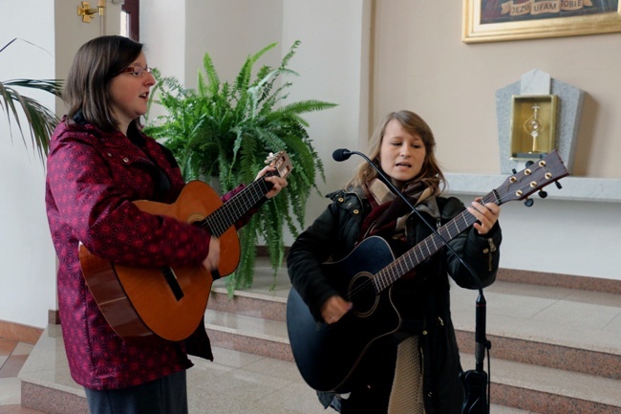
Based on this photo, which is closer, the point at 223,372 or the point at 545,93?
the point at 223,372

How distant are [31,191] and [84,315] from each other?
9.17 feet

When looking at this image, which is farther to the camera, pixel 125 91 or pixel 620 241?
pixel 620 241

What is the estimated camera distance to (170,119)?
14.5 ft

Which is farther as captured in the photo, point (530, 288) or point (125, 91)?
point (530, 288)

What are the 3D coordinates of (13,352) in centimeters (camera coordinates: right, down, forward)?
(-170, 83, 410)

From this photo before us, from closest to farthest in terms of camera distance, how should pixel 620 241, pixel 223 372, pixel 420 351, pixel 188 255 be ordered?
pixel 188 255, pixel 420 351, pixel 223 372, pixel 620 241

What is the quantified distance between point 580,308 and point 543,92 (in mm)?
1486

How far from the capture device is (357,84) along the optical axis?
5.27 meters

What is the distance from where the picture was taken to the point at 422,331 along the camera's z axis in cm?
190

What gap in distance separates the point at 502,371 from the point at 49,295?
2.61 m

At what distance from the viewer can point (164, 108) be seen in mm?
4898

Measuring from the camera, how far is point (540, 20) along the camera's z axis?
4715 millimetres

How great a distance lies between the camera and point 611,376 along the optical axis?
10.3 feet

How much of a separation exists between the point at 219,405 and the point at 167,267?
1566 millimetres

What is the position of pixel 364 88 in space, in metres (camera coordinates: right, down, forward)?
(0.40, -0.88, 5.31)

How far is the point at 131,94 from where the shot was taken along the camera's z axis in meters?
1.72

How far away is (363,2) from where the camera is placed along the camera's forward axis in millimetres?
5238

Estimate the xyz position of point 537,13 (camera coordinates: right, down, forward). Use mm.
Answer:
(1502, -1277, 4734)

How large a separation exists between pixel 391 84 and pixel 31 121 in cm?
277

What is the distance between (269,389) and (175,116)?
1859 mm

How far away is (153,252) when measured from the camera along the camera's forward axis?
1.57 meters

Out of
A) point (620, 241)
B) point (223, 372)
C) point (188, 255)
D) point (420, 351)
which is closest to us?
point (188, 255)
